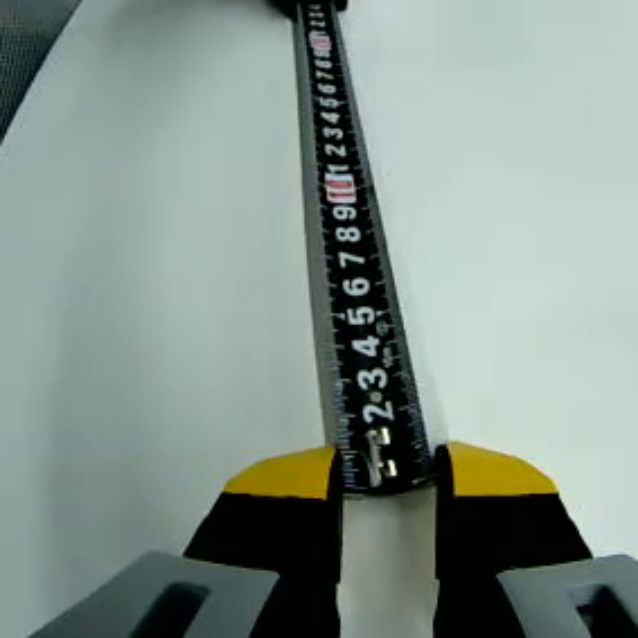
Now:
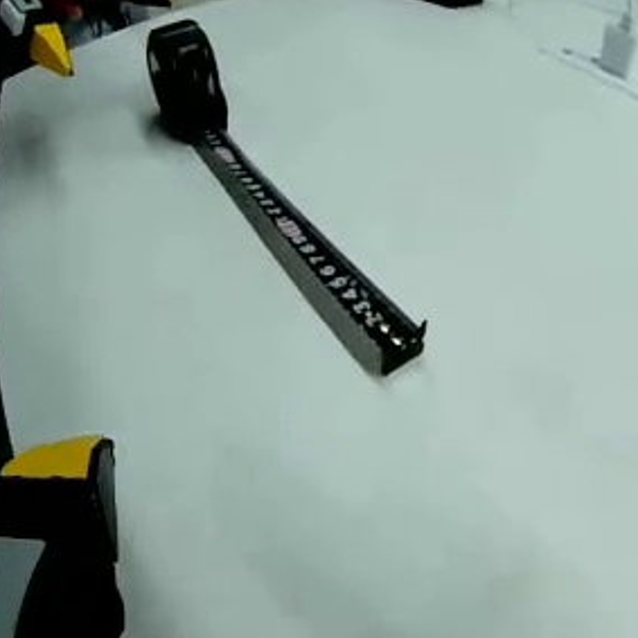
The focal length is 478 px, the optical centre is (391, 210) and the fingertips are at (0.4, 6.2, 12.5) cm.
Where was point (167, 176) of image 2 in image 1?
[251, 54]
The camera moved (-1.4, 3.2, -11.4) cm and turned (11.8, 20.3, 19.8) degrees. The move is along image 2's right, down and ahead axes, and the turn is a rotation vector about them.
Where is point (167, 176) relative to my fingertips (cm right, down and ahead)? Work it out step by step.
Same point in image 1: (251, 54)
Lens distortion: significant, but it mostly cancels in the depth
Without the rotation = (251, 54) rotated by (-11.8, -20.3, -19.8) degrees = (10, 233)
Disparity in x = 10 - 167 = -157 px
Pixels from centre = 10 - 391 = -381 px
Depth = (focal length * move right - pixels from centre * move ahead) / disparity = (478 * (-1.4) - (-381) * (-11.4)) / (-157) = (-669.2 - 4343.4) / (-157) = -5012.6 / (-157) = 31.9 cm
Right of the camera ~ -16.1 cm
Down from the camera ~ -2.4 cm
From the fingertips = (right, down, depth) - fingertips = (-16.1, -2.4, 31.9) - (0.4, 6.2, 12.5) = (-16.5, -8.6, 19.4) cm
Between the fingers? no
